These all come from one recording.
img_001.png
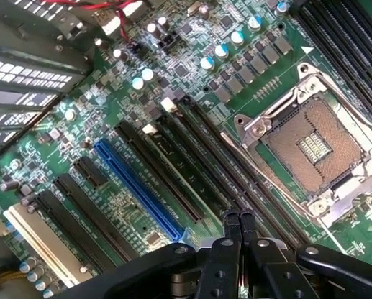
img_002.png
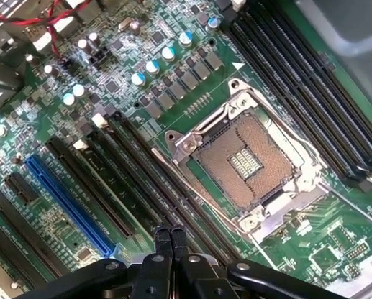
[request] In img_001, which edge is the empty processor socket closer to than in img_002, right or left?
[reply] Right.
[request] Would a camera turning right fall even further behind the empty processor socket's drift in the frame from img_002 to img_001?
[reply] No.
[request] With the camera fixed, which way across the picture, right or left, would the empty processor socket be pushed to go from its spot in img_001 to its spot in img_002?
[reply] Left.
